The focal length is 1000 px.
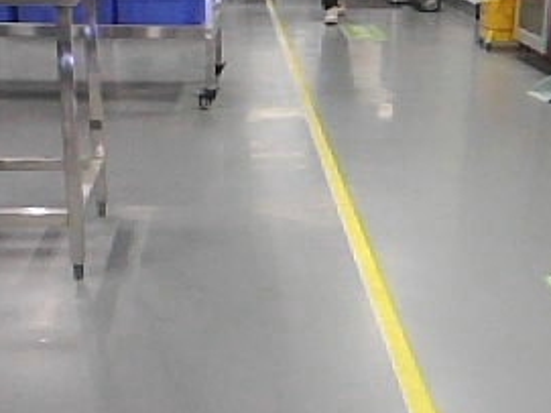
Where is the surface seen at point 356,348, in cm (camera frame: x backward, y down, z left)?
(-232.5, 33.2, -18.9)

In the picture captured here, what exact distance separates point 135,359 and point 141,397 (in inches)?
7.30

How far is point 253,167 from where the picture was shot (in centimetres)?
382.9

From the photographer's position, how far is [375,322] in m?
2.469

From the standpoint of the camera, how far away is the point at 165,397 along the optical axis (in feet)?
6.863

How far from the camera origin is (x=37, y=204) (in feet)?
11.021

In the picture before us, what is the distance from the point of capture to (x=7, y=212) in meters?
2.738

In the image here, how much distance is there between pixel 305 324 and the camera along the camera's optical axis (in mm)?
2450

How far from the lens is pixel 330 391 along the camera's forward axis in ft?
6.956

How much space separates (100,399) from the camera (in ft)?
6.823

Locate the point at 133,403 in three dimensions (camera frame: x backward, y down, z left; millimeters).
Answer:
(-2061, 408, 293)

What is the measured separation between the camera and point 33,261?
2.855 metres

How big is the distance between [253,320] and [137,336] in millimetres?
291

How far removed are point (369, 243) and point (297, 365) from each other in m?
0.854

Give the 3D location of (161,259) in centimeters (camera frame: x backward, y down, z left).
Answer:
(-288.4, 15.2, 32.6)
